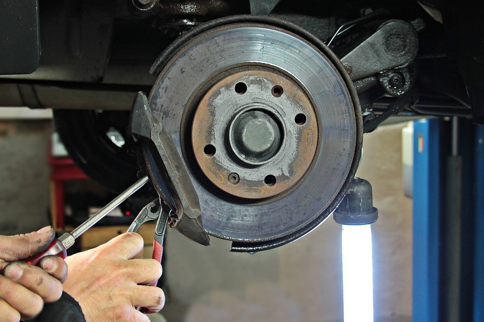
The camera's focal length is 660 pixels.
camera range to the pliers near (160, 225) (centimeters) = 69.0
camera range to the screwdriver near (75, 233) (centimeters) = 65.8
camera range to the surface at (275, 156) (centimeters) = 70.2
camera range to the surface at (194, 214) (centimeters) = 67.2
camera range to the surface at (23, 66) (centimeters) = 67.9
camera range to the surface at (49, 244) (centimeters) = 65.1
